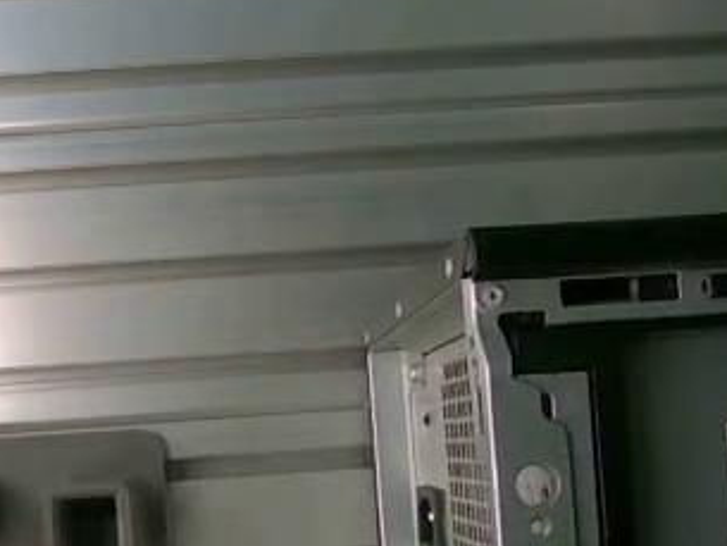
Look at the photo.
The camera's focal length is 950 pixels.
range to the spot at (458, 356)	28.8cm
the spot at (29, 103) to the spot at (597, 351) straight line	26.4cm
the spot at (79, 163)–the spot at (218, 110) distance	6.0cm
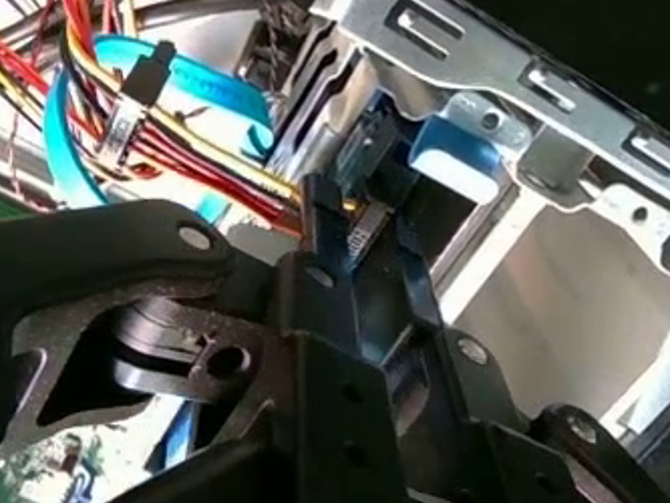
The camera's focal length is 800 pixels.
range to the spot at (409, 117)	14.8cm
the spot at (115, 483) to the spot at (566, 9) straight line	31.1cm
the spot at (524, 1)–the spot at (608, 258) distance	11.8cm
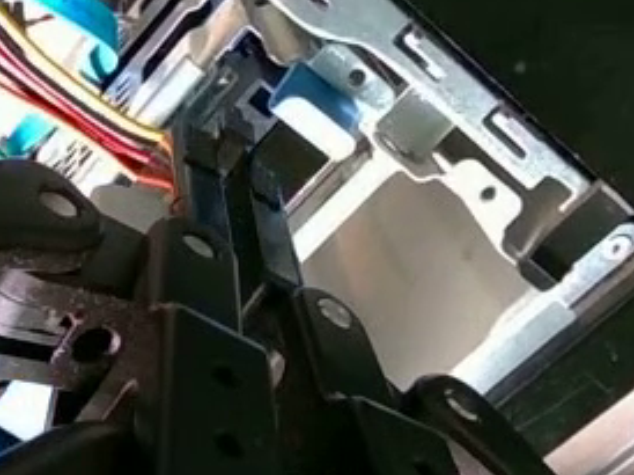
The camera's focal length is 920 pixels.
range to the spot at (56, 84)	16.0cm
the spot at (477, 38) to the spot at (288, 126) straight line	4.0cm
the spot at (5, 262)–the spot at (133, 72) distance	11.8cm
